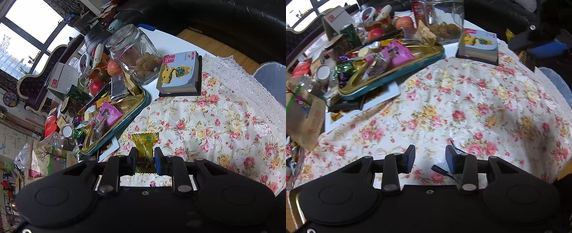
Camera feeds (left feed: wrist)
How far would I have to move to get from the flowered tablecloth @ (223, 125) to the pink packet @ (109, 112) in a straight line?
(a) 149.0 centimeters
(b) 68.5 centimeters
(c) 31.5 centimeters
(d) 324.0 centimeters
c
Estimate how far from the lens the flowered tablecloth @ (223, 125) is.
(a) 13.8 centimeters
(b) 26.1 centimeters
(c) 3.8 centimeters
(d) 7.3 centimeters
b
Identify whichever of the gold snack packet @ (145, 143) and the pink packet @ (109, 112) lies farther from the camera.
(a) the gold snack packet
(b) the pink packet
b
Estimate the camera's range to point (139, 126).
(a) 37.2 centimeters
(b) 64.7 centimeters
a
